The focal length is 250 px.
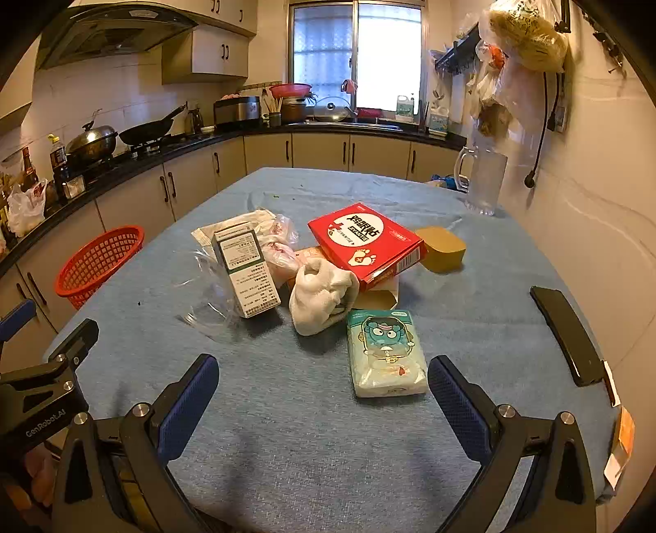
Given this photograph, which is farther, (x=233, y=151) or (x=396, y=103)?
(x=396, y=103)

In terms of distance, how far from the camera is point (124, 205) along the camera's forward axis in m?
0.73

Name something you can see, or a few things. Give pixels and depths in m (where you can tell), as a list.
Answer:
- clear jug (483, 180)
- yellow container (440, 248): 0.283 m
- tissue pack (385, 352): 0.174 m
- black phone (565, 334)
- crumpled white tissue (322, 295): 0.181 m
- red box (363, 240): 0.239 m

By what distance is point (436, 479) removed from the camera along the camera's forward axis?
0.11m

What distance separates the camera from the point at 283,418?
0.503ft

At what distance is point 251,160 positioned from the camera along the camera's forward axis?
5.081 feet

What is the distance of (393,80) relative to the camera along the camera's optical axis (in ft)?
4.83

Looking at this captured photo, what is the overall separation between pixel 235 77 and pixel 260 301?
2272 millimetres

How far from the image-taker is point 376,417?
156 millimetres

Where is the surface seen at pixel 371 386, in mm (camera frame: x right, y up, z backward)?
(32, -70, -156)

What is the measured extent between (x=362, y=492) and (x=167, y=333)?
0.21 metres

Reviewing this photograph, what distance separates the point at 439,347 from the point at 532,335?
0.13m

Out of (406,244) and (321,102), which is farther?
(321,102)

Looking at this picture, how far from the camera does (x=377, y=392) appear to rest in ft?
0.52

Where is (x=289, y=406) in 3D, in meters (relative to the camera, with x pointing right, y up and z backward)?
(-0.024, -0.087, -0.162)

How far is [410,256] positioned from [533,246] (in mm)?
389

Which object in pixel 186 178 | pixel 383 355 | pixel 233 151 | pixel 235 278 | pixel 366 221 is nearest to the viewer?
pixel 383 355

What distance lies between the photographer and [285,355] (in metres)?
0.20
